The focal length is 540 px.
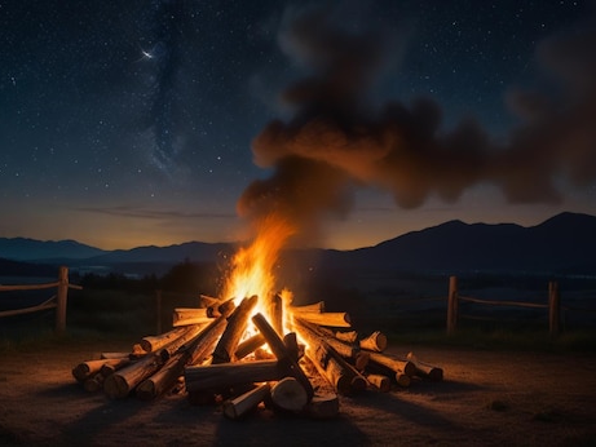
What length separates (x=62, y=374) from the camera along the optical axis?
8.32m

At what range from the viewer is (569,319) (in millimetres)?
45604

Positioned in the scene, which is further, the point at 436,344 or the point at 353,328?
the point at 353,328

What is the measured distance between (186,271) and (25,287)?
2651 centimetres

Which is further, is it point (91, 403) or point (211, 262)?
point (211, 262)

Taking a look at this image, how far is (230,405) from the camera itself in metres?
5.76

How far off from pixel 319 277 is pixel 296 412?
133ft

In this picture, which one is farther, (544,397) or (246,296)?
(246,296)

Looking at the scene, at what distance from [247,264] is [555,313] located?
814 centimetres

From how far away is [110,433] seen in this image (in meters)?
5.23

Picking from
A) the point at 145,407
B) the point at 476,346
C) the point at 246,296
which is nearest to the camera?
the point at 145,407

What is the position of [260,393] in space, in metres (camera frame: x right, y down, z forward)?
(-0.42, 1.92, 6.11)

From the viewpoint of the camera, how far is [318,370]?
809cm

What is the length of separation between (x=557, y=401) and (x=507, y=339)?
258 inches

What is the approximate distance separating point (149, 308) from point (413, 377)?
2102 cm

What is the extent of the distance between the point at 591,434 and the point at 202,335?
530 cm

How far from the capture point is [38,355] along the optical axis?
10.1m

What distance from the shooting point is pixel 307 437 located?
5.35 meters

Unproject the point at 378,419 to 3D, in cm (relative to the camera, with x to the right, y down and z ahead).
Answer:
(87, 215, 606)

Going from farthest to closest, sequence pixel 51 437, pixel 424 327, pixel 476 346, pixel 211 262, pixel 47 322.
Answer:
pixel 211 262 → pixel 424 327 → pixel 47 322 → pixel 476 346 → pixel 51 437

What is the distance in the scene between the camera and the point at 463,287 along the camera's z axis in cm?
7737

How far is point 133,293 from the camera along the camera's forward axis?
31373 millimetres

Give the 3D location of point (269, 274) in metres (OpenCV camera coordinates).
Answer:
(-0.58, 1.04, 11.02)
